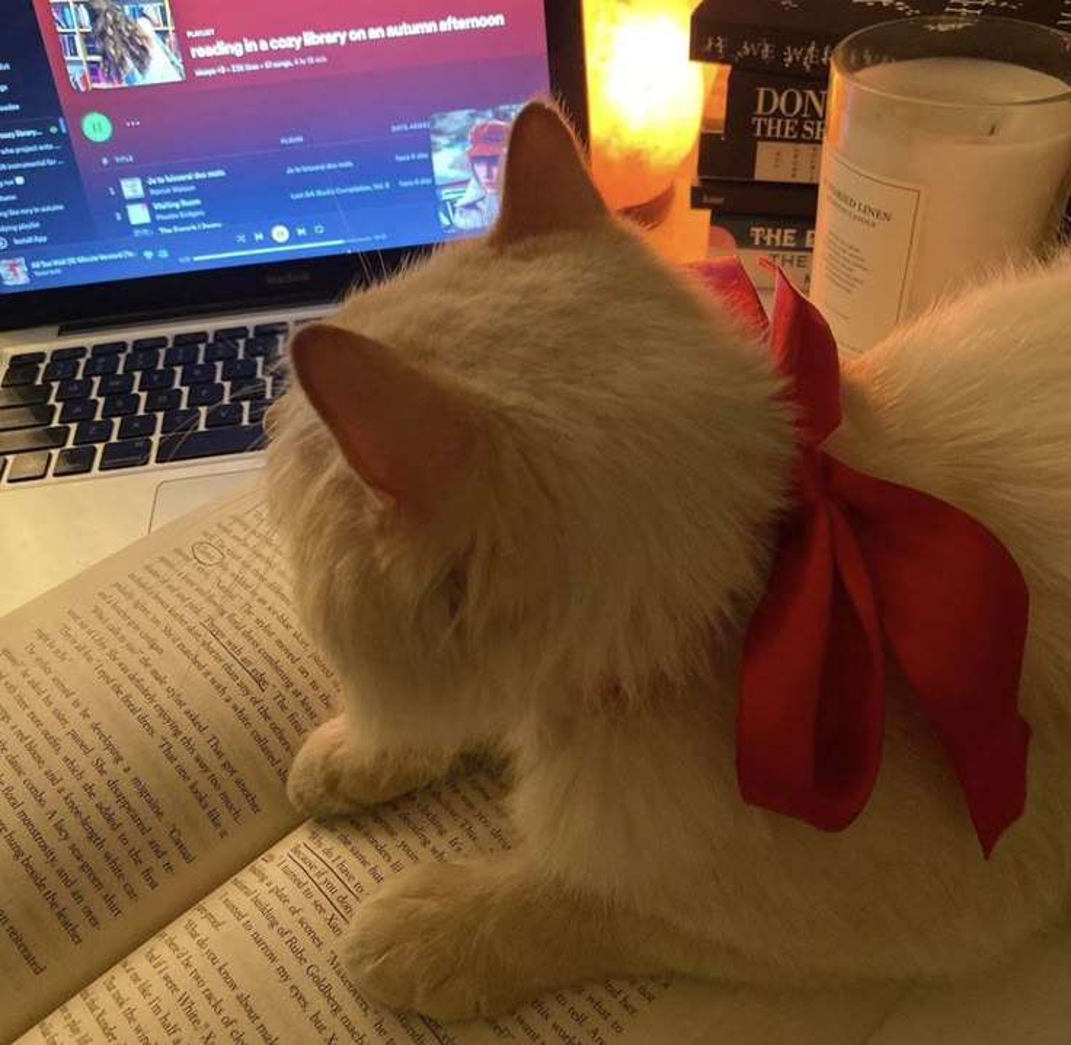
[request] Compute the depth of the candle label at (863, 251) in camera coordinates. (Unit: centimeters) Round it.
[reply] 65 centimeters
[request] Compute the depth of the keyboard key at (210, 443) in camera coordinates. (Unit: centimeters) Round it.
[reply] 69 centimeters
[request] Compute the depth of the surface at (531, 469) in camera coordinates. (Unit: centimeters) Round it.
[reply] 43 centimeters
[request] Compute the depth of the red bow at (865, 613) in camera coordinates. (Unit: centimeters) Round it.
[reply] 47 centimeters
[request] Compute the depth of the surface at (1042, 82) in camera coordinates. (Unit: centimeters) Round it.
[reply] 62 centimeters
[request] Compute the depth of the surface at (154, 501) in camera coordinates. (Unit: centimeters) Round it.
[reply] 67 centimeters
